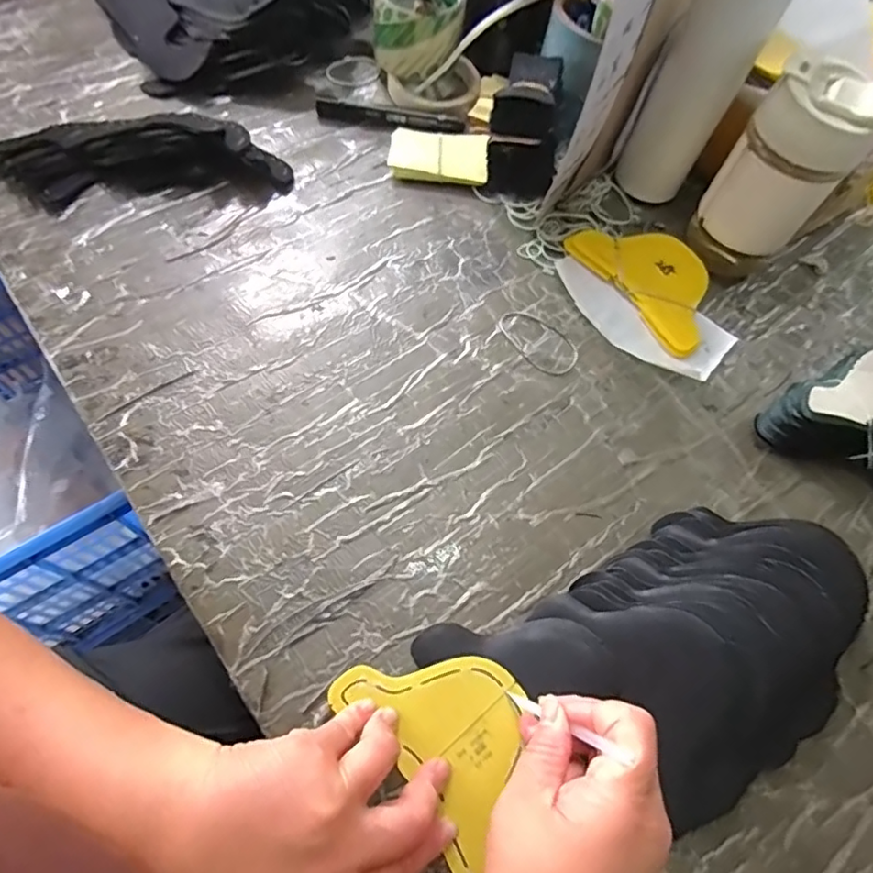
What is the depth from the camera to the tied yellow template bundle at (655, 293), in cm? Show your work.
Edges: (578, 231), (697, 348)
True span across the line of sight ≈ 14.6 cm
Apparent span = √((697 - 578)² + (348 - 231)²) = 167 px
Focal length ≈ 570 px
Depth = focal length × true span / apparent span = 570 × 14.6 / 167 = 49.8 cm
